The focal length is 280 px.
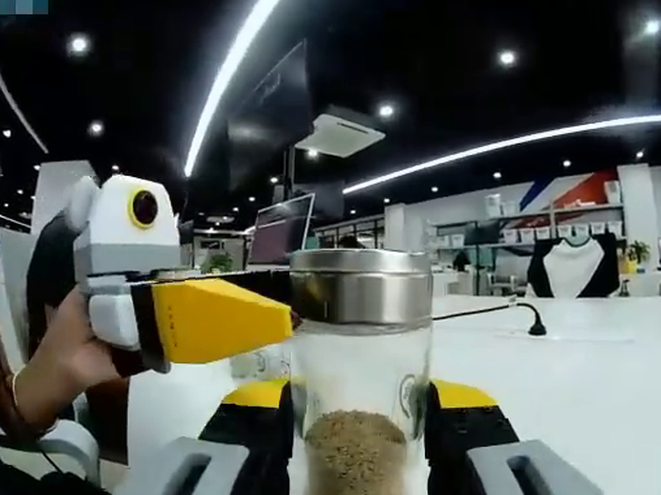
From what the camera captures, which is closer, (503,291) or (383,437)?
(383,437)

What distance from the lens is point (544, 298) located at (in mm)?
795

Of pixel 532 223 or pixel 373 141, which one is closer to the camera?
pixel 373 141

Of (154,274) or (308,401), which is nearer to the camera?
(308,401)

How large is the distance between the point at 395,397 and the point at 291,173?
3.185ft

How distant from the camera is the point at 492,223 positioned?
3480 millimetres

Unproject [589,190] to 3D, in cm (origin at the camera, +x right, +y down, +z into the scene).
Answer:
(461.9, -111.5, 320.0)

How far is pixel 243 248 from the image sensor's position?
5944mm

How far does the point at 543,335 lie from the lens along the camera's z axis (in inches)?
14.63

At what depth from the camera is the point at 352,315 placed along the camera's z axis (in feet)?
0.249

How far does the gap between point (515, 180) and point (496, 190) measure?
50.2 centimetres

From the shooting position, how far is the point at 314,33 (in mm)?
1965

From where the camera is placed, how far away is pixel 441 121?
340.4 cm

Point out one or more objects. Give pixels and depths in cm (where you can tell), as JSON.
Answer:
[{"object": "white table", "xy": [623, 391]}, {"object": "seasoning bottle", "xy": [360, 391], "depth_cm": 7.5}]

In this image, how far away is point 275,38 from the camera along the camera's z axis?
199.9cm

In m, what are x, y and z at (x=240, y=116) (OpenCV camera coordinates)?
(-0.391, -0.552, 1.024)

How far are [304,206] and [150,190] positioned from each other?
0.695 m

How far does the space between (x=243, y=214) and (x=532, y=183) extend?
6.185 meters
